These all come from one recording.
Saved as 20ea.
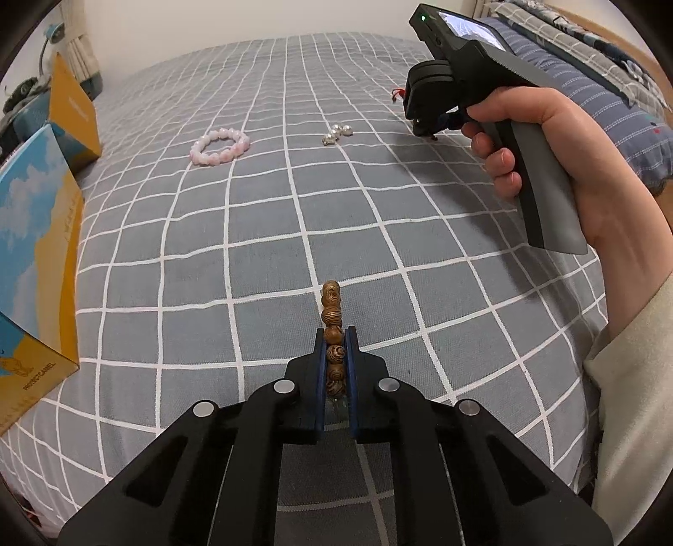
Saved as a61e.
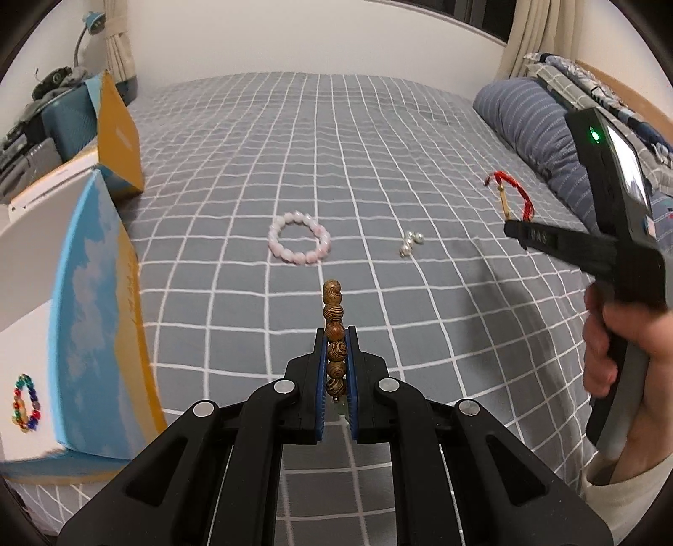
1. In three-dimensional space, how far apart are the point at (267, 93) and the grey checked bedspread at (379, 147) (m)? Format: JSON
{"result_m": 0.485}
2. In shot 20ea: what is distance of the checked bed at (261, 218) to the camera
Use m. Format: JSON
{"result_m": 0.163}
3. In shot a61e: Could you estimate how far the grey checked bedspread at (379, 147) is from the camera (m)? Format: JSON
{"result_m": 0.476}
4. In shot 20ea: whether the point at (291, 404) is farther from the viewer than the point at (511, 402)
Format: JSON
{"result": false}
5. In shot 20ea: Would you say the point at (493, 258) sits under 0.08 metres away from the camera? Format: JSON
{"result": false}
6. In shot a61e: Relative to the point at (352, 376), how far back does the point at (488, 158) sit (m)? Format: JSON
{"result_m": 0.466}
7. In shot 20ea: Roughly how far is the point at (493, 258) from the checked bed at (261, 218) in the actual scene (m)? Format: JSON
{"result_m": 0.160}
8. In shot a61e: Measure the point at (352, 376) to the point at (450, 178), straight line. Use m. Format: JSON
{"result_m": 0.460}
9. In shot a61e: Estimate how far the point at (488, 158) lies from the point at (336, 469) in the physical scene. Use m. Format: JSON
{"result_m": 0.729}
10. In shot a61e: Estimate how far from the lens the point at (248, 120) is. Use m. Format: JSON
{"result_m": 0.536}
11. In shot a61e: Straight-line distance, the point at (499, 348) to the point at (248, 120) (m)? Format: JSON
{"result_m": 0.674}
